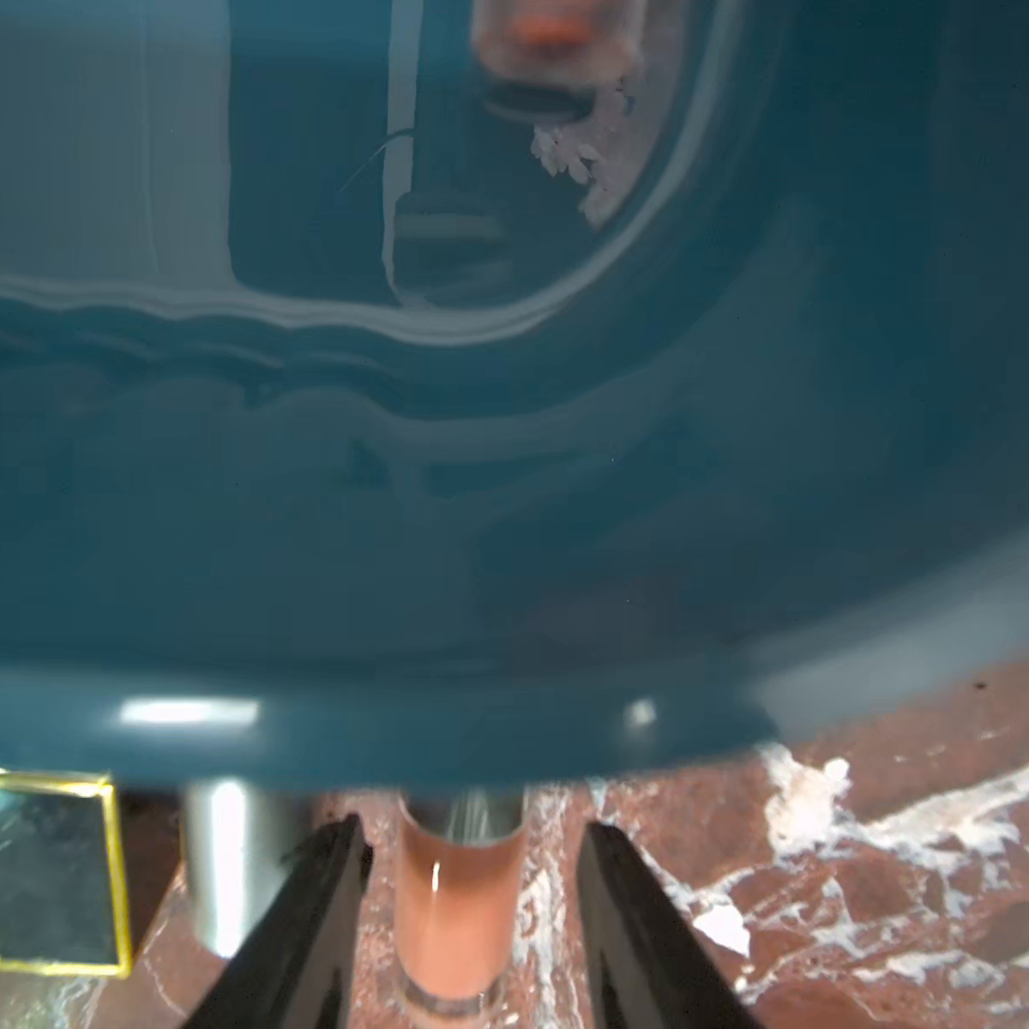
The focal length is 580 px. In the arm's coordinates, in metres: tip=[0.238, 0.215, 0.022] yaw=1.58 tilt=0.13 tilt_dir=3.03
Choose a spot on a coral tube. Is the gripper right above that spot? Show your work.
Coral tube: at (456, 890)
Spot straight below the gripper: (472, 845)
Offset right in the image ≈ -0.002 m
Offset up in the image ≈ -0.004 m
Image right, in the arm's axes = (cos(yaw), sin(yaw)) = (cos(1.58), sin(1.58)) = (-0.009, 1.000)
Image up, in the arm's axes = (-sin(yaw), cos(yaw)) = (-1.000, -0.009)
Move = offset right × image right + offset up × image up = -0.002 × (-0.009, 1.000) + (-0.004) × (-1.000, -0.009) = (0.004, -0.002) m
New position = tip + move = (0.238, 0.215) + (0.004, -0.002) = (0.242, 0.213) m
Length of the move = √(0.004² + (-0.002)²) = 0.004 m
Lined up (within 0.02 m)? 0.004 < 0.02, so yes
